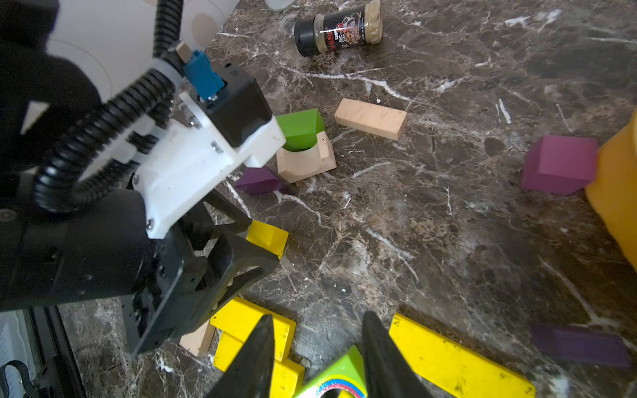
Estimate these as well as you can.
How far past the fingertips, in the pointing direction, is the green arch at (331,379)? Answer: Approx. 0.031 m.
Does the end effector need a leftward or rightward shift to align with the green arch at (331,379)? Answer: Right.
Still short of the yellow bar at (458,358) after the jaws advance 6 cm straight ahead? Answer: No.
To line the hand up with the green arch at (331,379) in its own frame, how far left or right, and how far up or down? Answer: Right: 0.010 m, down: 0.103 m.
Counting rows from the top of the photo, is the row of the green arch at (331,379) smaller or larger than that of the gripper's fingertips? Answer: Larger.
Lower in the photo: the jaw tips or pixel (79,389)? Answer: Pixel (79,389).
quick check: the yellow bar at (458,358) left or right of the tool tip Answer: Right.
